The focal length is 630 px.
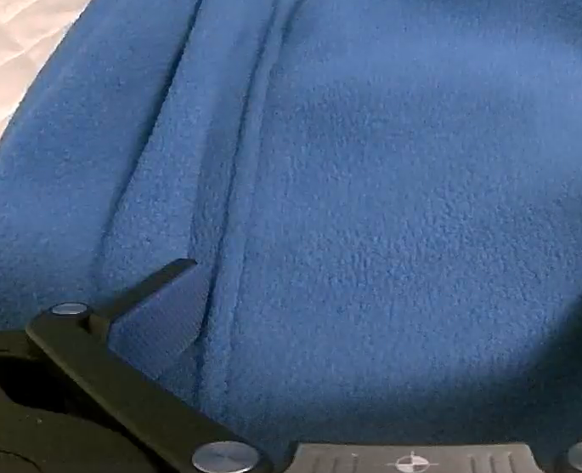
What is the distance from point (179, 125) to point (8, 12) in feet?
0.631

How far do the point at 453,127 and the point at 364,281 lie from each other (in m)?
0.045

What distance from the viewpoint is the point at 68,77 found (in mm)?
152

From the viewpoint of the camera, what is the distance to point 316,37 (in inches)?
6.61

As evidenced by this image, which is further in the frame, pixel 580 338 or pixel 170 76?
pixel 170 76

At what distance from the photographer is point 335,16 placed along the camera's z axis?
0.171 m

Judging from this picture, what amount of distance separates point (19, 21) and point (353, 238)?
0.220 metres

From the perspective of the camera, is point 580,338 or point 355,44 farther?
point 355,44

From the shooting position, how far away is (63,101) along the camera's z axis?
0.494 feet

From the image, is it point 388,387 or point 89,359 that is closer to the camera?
point 89,359

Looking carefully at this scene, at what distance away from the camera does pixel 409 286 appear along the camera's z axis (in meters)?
0.137

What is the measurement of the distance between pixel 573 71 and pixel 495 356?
8.3cm

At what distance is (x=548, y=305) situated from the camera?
130mm

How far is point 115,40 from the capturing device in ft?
0.522

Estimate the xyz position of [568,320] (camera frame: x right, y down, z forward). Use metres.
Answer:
(0.059, 0.020, 0.128)

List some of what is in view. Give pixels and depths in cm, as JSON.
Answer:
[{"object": "blue fleece jacket", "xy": [500, 66], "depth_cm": 15.8}]

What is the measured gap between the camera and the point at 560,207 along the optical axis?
0.139 meters

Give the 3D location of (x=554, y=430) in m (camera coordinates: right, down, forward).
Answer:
(0.052, 0.042, 0.120)
